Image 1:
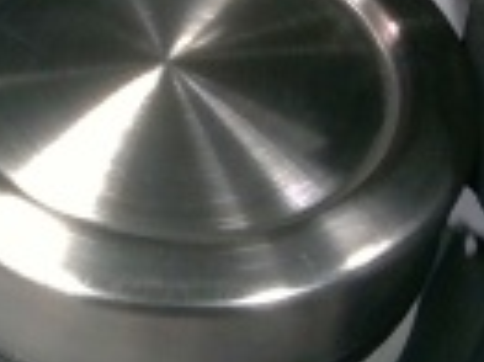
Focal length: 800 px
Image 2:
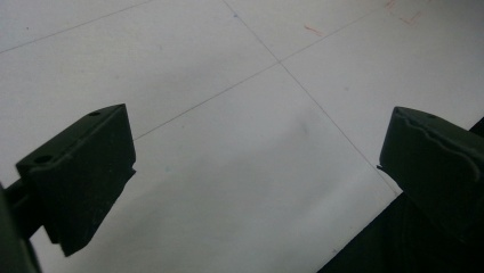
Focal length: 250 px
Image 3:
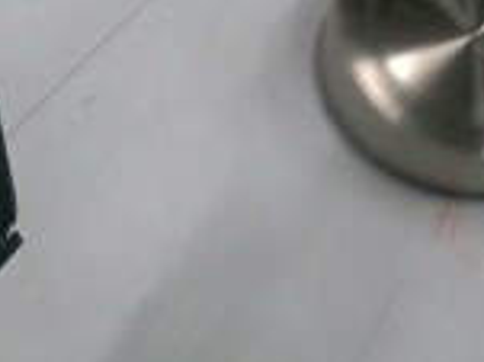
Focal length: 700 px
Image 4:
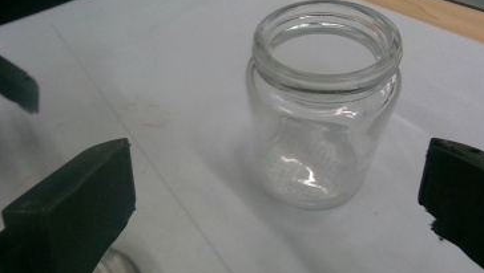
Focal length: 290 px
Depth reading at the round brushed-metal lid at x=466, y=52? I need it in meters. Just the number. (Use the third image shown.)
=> 0.164
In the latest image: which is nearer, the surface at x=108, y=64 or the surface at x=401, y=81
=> surface at x=401, y=81
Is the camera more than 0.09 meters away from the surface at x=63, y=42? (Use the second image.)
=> yes
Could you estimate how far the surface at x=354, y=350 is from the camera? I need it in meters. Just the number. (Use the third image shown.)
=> 0.148
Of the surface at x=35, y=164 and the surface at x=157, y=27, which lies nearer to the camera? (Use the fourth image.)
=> surface at x=35, y=164
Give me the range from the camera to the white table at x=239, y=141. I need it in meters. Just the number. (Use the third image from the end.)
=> 0.143
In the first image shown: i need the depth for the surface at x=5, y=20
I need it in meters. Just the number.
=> 0.097
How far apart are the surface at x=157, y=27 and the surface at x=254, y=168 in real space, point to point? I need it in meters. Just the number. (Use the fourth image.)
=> 0.232
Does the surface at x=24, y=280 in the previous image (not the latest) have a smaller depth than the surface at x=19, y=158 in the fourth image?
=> yes
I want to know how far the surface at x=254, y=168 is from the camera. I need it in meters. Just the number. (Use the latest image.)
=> 0.205
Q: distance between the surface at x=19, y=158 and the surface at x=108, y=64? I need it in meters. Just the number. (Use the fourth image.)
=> 0.123
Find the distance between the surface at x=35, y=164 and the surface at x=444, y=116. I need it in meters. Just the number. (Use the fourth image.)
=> 0.320
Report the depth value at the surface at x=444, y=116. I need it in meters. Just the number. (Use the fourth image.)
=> 0.218
